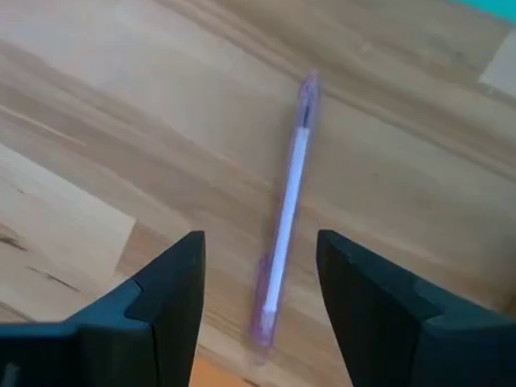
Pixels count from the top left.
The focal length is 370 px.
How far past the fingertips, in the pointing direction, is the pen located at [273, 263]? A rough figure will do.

66 mm.

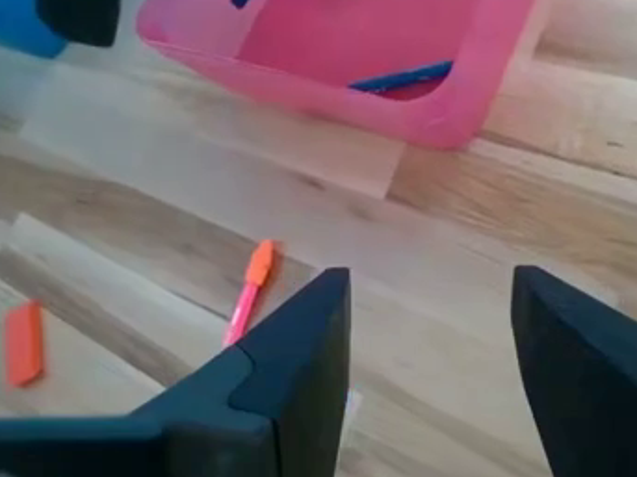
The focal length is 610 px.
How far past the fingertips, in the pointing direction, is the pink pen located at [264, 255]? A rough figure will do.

187 mm.

